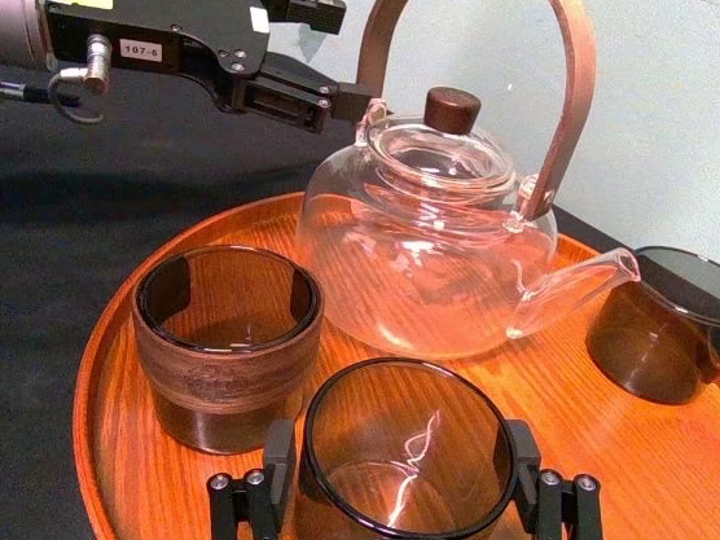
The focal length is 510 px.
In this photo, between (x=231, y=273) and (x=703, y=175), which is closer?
(x=231, y=273)

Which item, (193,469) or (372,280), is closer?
(193,469)

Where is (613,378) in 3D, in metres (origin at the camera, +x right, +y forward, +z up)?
(0.137, 0.268, -0.059)

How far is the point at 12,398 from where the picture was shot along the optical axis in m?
0.222

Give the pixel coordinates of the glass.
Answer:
[407,447]

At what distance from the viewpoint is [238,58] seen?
0.241 metres

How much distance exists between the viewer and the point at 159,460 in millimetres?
197

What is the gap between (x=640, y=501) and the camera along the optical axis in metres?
0.211

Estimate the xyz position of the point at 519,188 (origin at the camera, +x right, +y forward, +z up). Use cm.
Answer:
(7.1, 22.6, 3.6)

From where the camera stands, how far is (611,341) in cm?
26.5

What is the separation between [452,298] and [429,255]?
23 millimetres

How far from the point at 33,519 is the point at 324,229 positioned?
0.514 feet

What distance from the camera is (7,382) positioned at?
0.748 ft

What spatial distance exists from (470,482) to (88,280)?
9.23 inches

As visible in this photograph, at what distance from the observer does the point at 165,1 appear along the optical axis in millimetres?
246

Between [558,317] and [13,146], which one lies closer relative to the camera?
[558,317]

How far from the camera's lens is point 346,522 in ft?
0.488

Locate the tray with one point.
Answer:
[663,483]

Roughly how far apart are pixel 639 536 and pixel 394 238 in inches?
6.23
